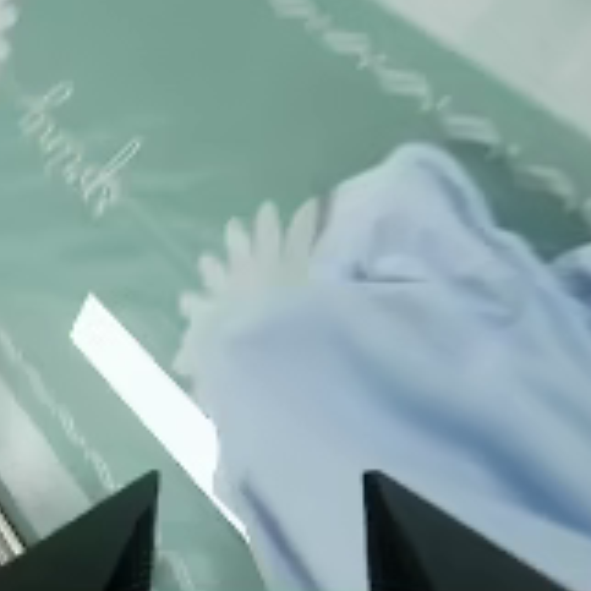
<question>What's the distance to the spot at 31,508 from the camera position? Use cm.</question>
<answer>47.7cm</answer>
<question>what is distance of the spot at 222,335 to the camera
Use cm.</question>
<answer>38.0cm</answer>
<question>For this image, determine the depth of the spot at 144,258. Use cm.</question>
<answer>42.2cm</answer>
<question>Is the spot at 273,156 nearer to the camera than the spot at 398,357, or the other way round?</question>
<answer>The spot at 398,357</answer>
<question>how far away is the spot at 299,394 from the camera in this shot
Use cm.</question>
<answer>34.3cm</answer>
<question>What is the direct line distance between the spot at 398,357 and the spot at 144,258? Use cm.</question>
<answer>16.2cm</answer>
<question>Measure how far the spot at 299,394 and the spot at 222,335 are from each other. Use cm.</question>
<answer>5.6cm</answer>
